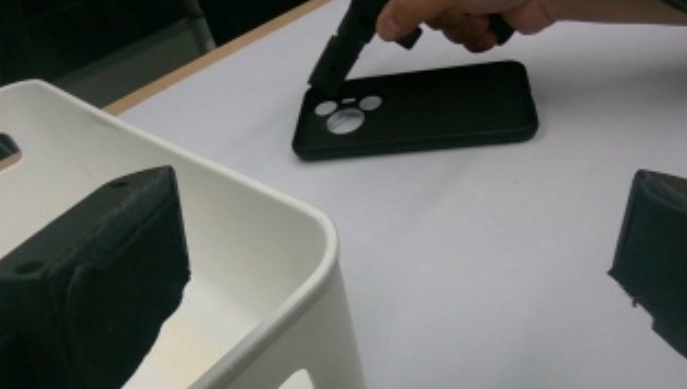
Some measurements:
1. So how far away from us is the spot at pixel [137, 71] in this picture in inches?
71.0in
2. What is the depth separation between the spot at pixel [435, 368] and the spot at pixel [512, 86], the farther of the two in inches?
6.0in
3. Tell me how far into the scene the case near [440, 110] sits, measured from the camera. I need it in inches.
13.3in
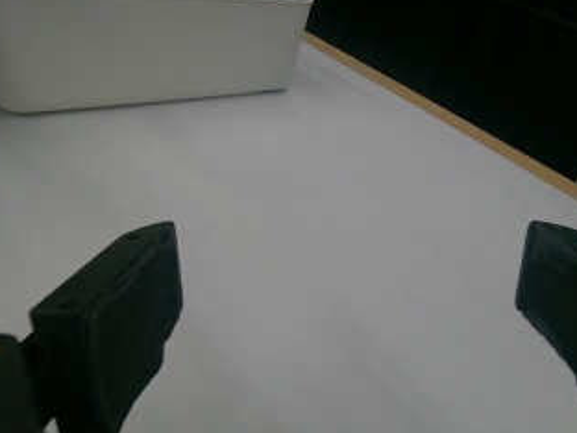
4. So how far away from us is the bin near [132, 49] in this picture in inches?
12.3in
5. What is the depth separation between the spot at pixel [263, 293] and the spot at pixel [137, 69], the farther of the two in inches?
4.1in
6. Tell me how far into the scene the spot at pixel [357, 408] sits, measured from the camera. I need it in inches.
7.1in
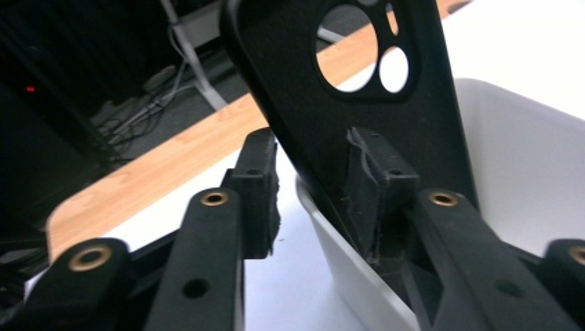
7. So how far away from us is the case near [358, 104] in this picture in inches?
4.3in
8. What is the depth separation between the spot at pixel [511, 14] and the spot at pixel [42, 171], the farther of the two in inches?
29.3in
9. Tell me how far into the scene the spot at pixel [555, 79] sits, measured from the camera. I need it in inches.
10.0in
